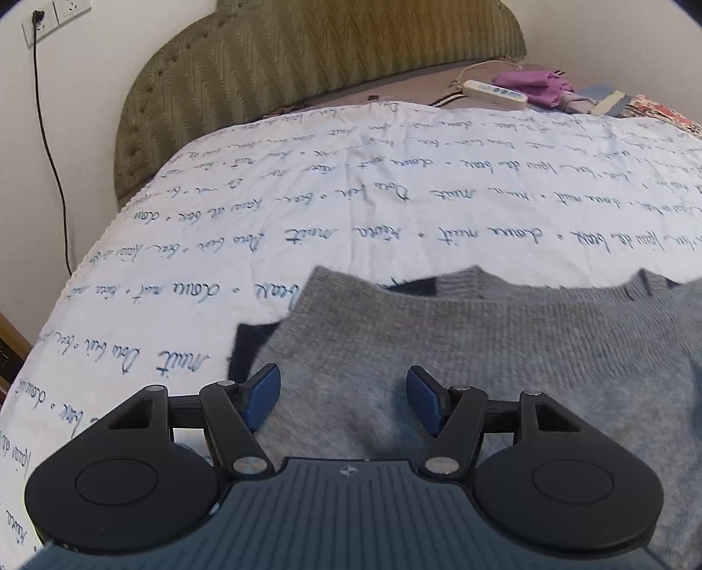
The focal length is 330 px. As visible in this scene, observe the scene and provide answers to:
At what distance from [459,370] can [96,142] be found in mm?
799

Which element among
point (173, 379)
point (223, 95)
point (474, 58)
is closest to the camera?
point (173, 379)

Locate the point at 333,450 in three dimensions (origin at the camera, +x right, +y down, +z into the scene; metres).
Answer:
(-0.006, 0.074, 0.142)

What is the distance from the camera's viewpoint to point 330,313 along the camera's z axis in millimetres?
195

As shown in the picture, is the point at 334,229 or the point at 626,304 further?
the point at 334,229

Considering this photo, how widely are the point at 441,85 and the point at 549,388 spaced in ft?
3.044

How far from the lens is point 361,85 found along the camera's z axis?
84.9 centimetres

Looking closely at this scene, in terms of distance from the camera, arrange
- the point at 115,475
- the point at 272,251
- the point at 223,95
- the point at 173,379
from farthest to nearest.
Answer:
the point at 223,95
the point at 272,251
the point at 173,379
the point at 115,475

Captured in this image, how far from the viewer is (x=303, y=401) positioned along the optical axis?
0.160 meters

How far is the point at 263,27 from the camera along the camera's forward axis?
58.1 cm

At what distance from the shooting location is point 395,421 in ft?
0.481

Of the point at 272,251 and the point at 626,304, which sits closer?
the point at 626,304

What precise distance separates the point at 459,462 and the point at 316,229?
0.244 metres

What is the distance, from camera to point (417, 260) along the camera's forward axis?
23.8 centimetres

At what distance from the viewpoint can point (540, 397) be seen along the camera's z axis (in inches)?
3.31

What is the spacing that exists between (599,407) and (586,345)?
0.041m

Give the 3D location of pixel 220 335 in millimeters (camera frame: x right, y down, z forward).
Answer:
(-88, 29, 216)

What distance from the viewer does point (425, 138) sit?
0.388 metres

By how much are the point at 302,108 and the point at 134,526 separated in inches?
35.54

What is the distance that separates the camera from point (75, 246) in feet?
1.892

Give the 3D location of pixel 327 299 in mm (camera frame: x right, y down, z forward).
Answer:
(-12, 3, 200)

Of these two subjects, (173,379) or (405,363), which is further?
(173,379)

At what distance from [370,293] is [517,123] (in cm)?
40.9
